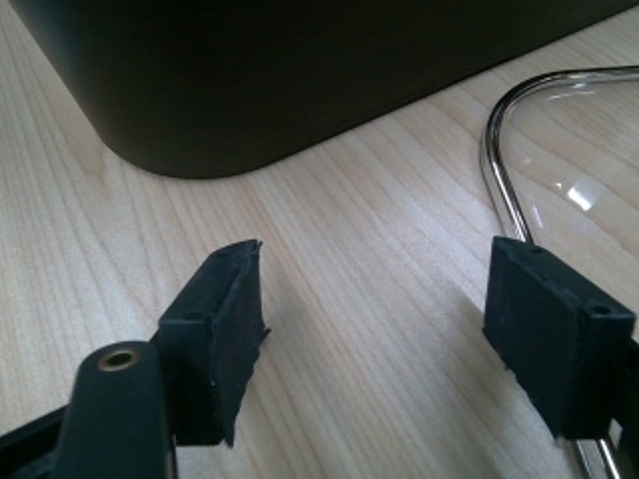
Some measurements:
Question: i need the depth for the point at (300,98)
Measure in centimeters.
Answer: It's 11.8 cm away.

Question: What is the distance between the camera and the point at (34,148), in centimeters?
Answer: 14.3 cm, roughly.

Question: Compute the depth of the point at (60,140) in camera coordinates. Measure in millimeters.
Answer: The point at (60,140) sits about 144 mm away.

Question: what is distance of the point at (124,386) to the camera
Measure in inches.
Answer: Depth: 2.2 in.

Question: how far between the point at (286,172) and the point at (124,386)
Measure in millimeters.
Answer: It comes to 88 mm.

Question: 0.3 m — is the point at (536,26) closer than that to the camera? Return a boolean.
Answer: True

